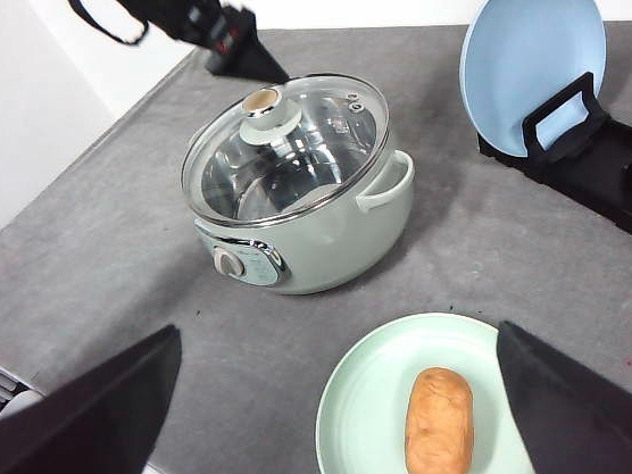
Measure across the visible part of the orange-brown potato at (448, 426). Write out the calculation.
Real span ~ 5.1 cm
Opposite edges: (406, 426), (472, 426)
Span in the image = 472 - 406 = 66 px
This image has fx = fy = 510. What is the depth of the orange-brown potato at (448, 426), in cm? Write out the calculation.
Depth = focal length * real span / span in the image = 510 * 5.1 / 66 = 39.4 cm
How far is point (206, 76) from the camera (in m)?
1.034
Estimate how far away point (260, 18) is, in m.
1.090
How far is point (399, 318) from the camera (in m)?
0.528
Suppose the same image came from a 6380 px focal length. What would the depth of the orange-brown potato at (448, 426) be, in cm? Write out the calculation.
Depth = focal length * real span / span in the image = 6380 * 5.1 / 66 = 493.0 cm
